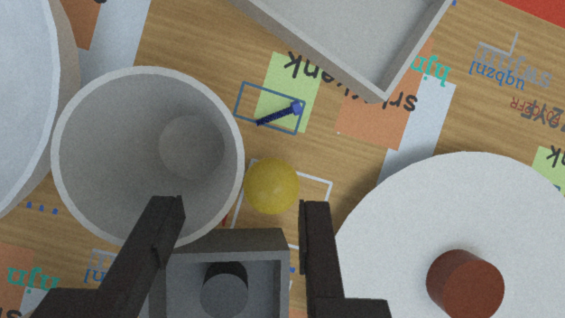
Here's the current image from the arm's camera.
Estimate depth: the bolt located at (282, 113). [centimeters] 22.2 cm
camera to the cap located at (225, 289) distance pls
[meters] 0.207 m
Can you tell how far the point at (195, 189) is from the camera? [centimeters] 19.5 cm
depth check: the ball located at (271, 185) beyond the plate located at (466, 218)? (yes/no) No
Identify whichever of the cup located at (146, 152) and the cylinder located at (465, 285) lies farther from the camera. The cylinder
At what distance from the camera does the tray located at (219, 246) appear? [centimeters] 19.7 cm
